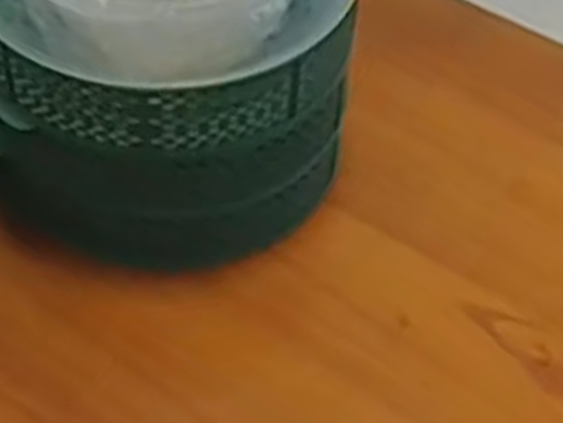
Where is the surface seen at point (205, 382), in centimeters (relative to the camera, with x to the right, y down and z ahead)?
(-4.4, 9.9, 66.2)

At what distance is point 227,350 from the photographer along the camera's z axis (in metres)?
0.672

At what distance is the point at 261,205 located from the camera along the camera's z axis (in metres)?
0.701

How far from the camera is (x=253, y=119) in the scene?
25.25 inches

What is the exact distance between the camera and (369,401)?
65.1cm

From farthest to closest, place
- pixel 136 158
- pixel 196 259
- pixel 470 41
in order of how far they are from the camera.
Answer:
pixel 470 41 → pixel 196 259 → pixel 136 158

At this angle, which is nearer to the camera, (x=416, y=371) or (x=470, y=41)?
(x=416, y=371)

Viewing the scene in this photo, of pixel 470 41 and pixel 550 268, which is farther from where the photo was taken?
pixel 470 41

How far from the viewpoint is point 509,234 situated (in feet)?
2.461

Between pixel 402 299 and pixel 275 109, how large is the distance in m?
0.146

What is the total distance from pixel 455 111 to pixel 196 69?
0.833 feet

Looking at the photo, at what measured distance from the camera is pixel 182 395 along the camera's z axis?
25.94 inches

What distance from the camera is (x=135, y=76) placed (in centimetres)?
62.6

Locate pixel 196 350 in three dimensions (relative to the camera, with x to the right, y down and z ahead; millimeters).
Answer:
(-50, 82, 675)

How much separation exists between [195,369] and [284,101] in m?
0.164

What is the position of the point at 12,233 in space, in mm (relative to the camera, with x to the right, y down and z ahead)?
(-168, 14, 716)

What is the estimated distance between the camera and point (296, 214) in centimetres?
73.6

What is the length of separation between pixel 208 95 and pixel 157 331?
15.5cm

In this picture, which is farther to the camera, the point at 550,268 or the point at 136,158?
the point at 550,268

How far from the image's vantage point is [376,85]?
80.9 centimetres

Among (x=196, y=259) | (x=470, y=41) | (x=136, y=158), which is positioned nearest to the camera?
(x=136, y=158)

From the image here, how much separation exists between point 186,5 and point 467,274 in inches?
9.92

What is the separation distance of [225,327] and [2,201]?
0.528 ft
